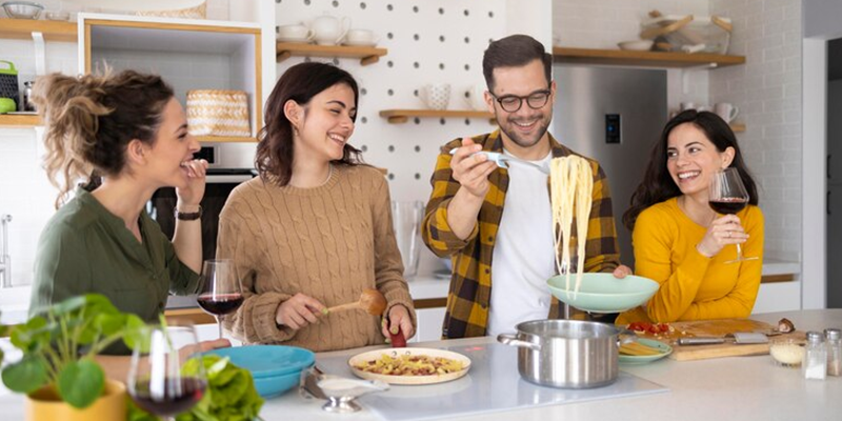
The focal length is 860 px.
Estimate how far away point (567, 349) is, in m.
1.806
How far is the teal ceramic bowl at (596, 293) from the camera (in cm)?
209.2
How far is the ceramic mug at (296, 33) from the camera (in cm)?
403.5
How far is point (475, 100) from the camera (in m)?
4.488
